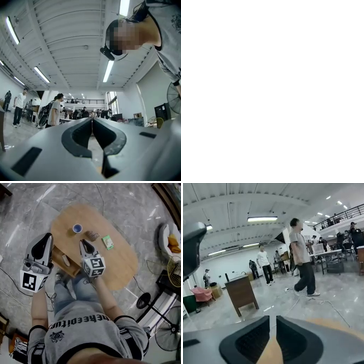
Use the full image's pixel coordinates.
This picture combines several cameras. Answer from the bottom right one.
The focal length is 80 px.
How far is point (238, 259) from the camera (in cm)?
529.0
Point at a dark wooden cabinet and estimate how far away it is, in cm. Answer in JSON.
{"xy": [241, 293], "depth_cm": 147.9}
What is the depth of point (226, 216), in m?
2.140
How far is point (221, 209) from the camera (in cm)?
169.7
